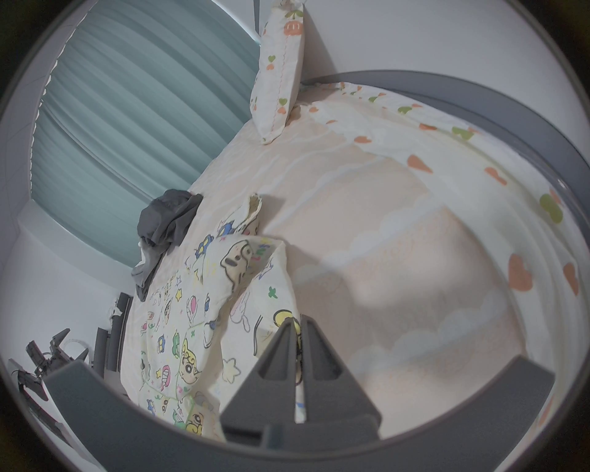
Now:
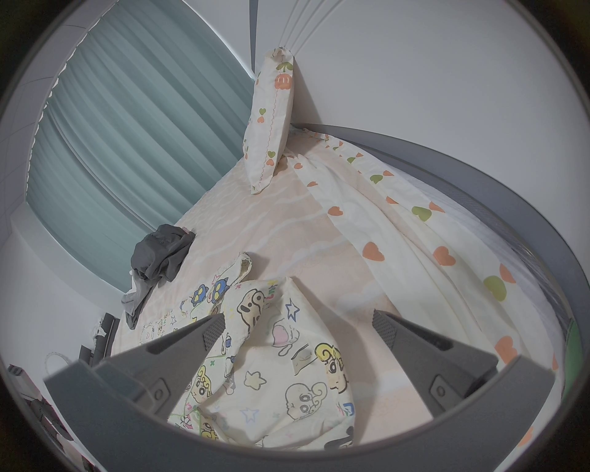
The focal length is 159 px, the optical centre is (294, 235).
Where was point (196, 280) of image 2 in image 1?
[203, 235]
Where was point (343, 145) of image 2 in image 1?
[362, 89]
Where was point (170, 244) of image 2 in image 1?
[177, 207]
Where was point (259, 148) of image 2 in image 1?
[269, 97]
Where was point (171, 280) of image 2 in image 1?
[179, 244]
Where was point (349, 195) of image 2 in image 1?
[376, 123]
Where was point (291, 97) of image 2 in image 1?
[302, 44]
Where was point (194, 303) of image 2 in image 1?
[198, 255]
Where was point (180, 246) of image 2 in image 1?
[187, 207]
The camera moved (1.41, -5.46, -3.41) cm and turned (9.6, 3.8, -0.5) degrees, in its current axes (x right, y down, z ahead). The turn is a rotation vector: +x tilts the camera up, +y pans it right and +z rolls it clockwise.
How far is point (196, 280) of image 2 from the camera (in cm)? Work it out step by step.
In image 1: (203, 235)
Lens distortion: too large to triangulate
Depth by eye ~ 31.9 cm
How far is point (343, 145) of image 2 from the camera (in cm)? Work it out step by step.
In image 1: (362, 89)
Lens distortion: too large to triangulate
Depth by eye ~ 35.6 cm
